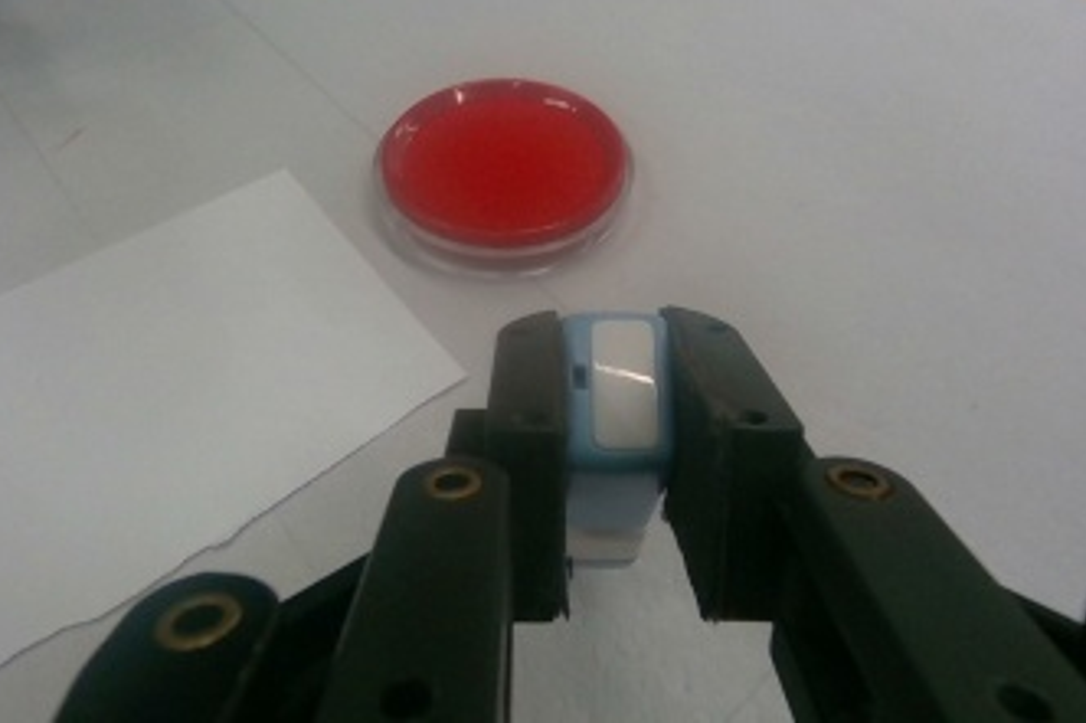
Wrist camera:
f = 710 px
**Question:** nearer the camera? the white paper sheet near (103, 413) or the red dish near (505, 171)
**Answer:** white paper sheet

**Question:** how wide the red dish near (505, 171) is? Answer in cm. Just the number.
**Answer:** 7.5

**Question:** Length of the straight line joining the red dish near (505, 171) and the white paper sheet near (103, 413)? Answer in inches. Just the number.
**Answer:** 5.0

